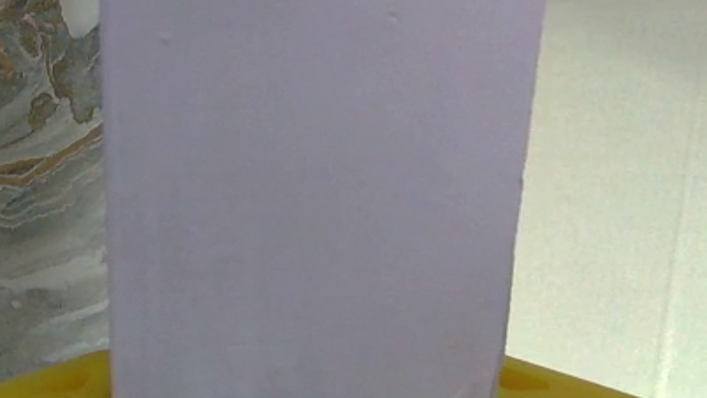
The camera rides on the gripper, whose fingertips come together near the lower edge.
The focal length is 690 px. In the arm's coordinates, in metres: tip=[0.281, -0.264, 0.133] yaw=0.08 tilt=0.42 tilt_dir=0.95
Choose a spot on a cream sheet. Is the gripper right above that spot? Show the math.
Cream sheet: at (639, 162)
Spot straight below the gripper: (287, 387)
Offset right in the image ≈ 0.167 m
Offset up in the image ≈ 0.001 m
Image right, in the arm's axes = (cos(yaw), sin(yaw)) = (cos(0.08), sin(0.08)) = (0.997, 0.080)
Image up, in the arm's axes = (-sin(yaw), cos(yaw)) = (-0.080, 0.997)
Move = offset right · image right + offset up · image up = 0.167 · (0.997, 0.080) + 0.001 · (-0.080, 0.997) = (0.166, 0.014) m
Target = tip + move = (0.281, -0.264) + (0.166, 0.014) = (0.447, -0.250) m
Distance to move = √(0.166² + 0.014²) = 0.167 m
Lined up (within 0.02 m)? 0.167 ≥ 0.02, so no
